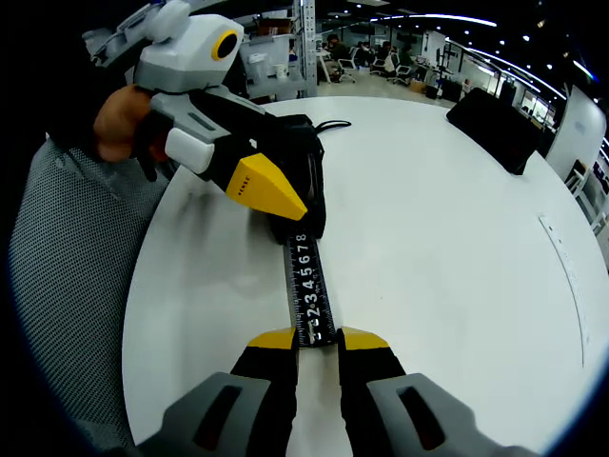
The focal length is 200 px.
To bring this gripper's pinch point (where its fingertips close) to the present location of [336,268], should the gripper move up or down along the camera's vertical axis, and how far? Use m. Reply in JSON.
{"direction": "up", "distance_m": 0.034}

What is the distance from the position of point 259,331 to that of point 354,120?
0.356 metres

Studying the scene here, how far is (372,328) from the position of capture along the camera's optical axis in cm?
12.4

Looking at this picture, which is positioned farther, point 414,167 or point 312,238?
point 414,167

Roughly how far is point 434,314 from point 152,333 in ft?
0.763

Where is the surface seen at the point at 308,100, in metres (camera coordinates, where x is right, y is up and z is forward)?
(-0.008, 0.321, 0.411)

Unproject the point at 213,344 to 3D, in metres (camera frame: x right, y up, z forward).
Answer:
(-0.072, -0.081, 0.119)

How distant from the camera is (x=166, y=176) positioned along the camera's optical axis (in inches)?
9.57

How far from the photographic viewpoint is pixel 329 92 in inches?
105.14

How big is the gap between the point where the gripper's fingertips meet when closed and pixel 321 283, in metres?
0.030

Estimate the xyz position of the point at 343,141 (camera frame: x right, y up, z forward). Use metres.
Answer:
(0.045, 0.134, 0.271)

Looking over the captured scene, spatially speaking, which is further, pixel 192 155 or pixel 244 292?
pixel 244 292

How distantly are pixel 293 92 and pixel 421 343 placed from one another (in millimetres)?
1020

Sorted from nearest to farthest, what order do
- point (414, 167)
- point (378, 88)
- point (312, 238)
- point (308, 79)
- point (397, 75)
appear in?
point (312, 238) → point (414, 167) → point (308, 79) → point (378, 88) → point (397, 75)

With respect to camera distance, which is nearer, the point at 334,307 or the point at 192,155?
the point at 192,155

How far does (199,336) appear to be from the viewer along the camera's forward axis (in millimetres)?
121

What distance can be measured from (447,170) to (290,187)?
236 mm

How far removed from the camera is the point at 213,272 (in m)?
0.154

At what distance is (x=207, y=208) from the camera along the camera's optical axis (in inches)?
7.92

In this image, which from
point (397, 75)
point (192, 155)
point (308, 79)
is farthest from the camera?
point (397, 75)

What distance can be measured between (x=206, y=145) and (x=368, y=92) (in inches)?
141.40

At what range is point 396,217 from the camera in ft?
0.594

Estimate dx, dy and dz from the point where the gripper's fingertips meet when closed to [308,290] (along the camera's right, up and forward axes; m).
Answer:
(-0.006, 0.025, 0.001)

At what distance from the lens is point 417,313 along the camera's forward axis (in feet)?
0.414

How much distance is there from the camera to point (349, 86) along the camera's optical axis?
2982 millimetres

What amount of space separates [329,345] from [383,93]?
3.762 metres

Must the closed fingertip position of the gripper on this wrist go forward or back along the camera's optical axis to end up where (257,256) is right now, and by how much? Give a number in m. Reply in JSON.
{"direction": "forward", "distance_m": 0.037}
